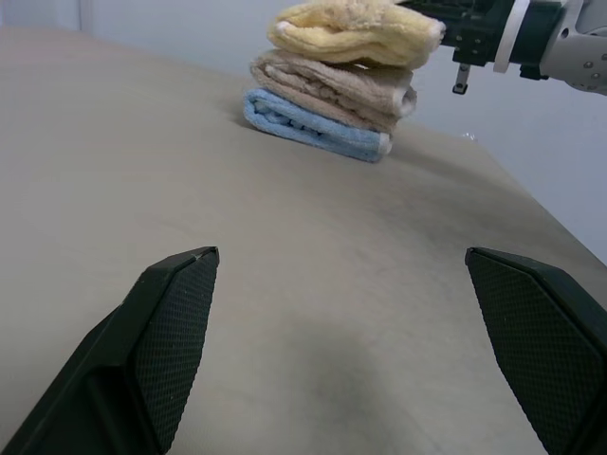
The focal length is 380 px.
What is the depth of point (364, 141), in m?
0.355
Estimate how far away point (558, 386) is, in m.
0.067
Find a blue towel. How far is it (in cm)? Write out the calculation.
Pixel: (308, 125)
Edge pixels: (243, 102), (384, 155)
Size in the image = √((384 - 243)² + (155 - 102)²) = 151 px
Real size ≈ 14.6 cm
Distance = focal length · real size / size in the image = 380 · 14.6 / 151 = 36.7 cm
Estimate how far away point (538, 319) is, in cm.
7.3
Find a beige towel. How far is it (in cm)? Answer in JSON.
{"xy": [333, 89], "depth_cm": 34.1}
